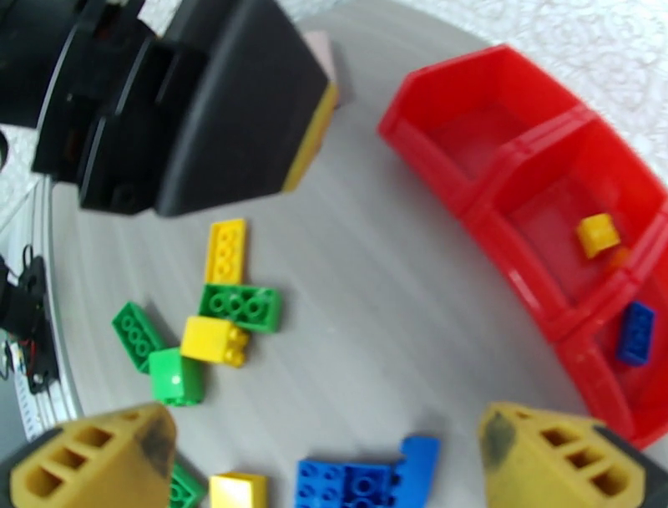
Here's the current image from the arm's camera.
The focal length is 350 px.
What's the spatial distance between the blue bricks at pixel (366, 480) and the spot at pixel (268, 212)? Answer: 0.245 meters.
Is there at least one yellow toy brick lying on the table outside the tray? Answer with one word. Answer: Yes
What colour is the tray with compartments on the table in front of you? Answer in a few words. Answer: Bright red
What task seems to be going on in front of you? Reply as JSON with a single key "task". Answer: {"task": "sorting toy bricks by colour into the compartments of a tray"}
